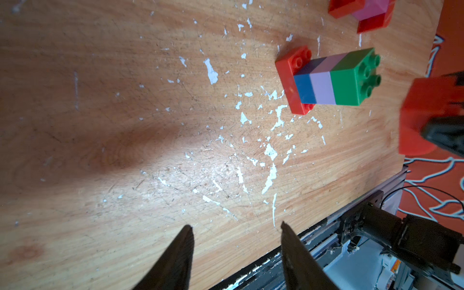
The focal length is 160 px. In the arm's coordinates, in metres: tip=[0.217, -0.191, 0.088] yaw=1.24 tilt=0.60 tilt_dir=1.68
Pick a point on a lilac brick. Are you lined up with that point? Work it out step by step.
Lilac brick: pixel (319, 76)
Going straight down, the gripper lands at: (194, 181)
Gap right in the picture ≈ 0.105 m
Gap up in the picture ≈ 0.091 m
Picture right, in the arm's axes = (cos(yaw), sin(yaw)) = (cos(1.24), sin(1.24)) = (0.325, 0.946)
Picture up, in the arm's axes = (-sin(yaw), cos(yaw)) = (-0.946, 0.325)
Move = gap right × picture right + gap up × picture up = 0.105 × (0.325, 0.946) + 0.091 × (-0.946, 0.325) = (-0.052, 0.129) m
Target = tip + move = (0.217, -0.191) + (-0.052, 0.129) = (0.165, -0.062) m
Length of the move = √((-0.052)² + 0.129²) = 0.139 m
Lined up (within 0.02 m)? 0.139 ≥ 0.02, so no
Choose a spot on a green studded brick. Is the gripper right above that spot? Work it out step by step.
Green studded brick: pixel (355, 79)
Going straight down, the gripper lands at: (194, 181)
Gap right in the picture ≈ 0.107 m
Gap up in the picture ≈ 0.085 m
Picture right, in the arm's axes = (cos(yaw), sin(yaw)) = (cos(1.24), sin(1.24)) = (0.325, 0.946)
Picture up, in the arm's axes = (-sin(yaw), cos(yaw)) = (-0.946, 0.325)
Move = gap right × picture right + gap up × picture up = 0.107 × (0.325, 0.946) + 0.085 × (-0.946, 0.325) = (-0.046, 0.129) m
Target = tip + move = (0.217, -0.191) + (-0.046, 0.129) = (0.171, -0.062) m
Length of the move = √((-0.046)² + 0.129²) = 0.137 m
Lined up (within 0.02 m)? 0.137 ≥ 0.02, so no
